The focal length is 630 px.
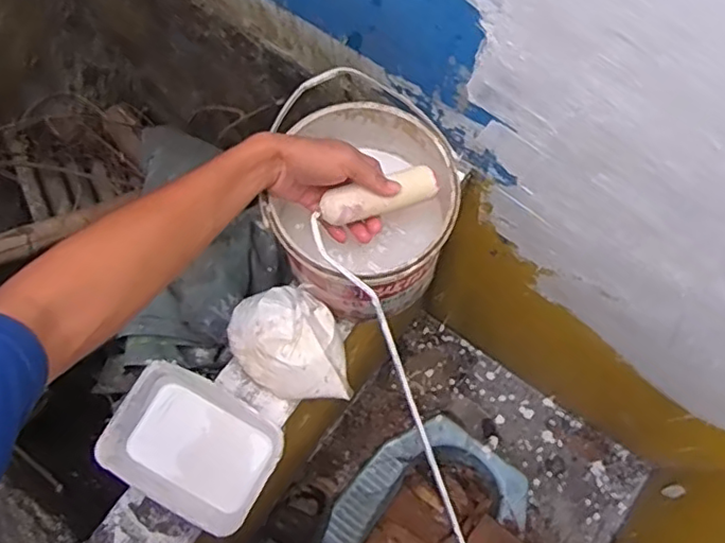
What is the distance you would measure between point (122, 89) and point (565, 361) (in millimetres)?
1179

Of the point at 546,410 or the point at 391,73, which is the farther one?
the point at 546,410

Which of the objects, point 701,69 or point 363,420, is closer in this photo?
point 701,69

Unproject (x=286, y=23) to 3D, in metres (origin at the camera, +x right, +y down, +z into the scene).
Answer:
(-0.096, -0.313, 0.794)

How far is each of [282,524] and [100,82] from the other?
1047 millimetres

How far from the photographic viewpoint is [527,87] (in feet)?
1.972

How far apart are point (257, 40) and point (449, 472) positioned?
1.023 m

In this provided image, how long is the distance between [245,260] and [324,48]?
401 millimetres

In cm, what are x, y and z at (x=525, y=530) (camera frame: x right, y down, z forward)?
(34.4, 54.8, 132.8)

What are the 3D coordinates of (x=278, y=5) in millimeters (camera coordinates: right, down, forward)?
(-103, -324, 766)

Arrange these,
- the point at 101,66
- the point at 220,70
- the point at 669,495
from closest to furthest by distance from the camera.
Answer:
the point at 220,70
the point at 669,495
the point at 101,66

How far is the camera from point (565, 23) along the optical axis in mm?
512

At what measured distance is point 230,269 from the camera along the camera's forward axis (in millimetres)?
1070

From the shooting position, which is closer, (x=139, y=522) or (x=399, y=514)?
(x=139, y=522)

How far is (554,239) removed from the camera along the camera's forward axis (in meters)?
0.818

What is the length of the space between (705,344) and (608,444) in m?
0.660

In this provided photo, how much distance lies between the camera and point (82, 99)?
1.378m

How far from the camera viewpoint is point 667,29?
1.492 ft

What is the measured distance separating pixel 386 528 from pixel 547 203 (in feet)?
2.949

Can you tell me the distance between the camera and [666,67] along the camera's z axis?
0.483 meters

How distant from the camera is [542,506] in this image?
137.3 cm

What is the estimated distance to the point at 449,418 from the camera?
1.411 m

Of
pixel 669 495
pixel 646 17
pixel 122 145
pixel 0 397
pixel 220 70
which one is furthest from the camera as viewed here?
pixel 122 145
